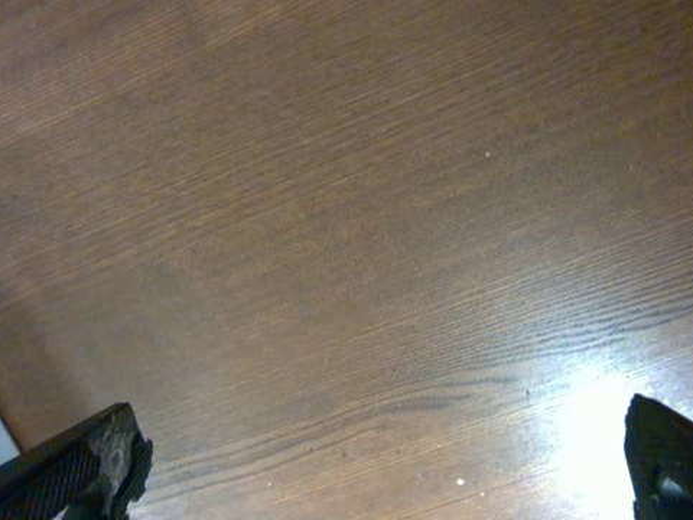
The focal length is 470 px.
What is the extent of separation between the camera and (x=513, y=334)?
31.0 centimetres

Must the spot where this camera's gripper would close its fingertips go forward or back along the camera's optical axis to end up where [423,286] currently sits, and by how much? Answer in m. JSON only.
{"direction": "forward", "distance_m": 0.214}

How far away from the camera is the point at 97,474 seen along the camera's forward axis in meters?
0.079

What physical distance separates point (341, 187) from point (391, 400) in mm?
150

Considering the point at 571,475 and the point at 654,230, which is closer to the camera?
the point at 654,230

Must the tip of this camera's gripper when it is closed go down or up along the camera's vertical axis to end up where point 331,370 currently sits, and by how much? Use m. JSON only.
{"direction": "down", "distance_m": 0.041}

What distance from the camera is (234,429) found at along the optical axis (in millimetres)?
336

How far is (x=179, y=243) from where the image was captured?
31.5 cm

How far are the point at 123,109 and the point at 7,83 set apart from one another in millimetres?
76

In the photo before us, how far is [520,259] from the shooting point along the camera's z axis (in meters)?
0.301

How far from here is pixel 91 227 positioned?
0.318 m

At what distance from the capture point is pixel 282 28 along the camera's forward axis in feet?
0.945

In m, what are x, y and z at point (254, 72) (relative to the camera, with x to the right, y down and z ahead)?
(-0.057, -0.117, 0.294)

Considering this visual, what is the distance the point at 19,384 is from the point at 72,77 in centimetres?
21.8

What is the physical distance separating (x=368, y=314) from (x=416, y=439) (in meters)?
0.097

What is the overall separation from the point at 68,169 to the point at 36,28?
0.088 m

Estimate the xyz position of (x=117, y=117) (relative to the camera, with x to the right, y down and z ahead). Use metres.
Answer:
(-0.146, -0.091, 0.304)

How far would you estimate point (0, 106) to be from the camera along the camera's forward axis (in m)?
0.308

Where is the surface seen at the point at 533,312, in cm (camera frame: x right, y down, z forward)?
(12.5, 3.5, 30.7)

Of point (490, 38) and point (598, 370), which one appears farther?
point (598, 370)

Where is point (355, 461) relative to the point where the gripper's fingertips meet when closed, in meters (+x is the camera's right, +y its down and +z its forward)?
(0.004, 0.109, 0.239)

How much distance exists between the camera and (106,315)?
0.328 metres

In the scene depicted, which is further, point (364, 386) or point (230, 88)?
point (364, 386)

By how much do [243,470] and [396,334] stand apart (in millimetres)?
150

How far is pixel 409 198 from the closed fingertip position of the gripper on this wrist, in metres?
0.221
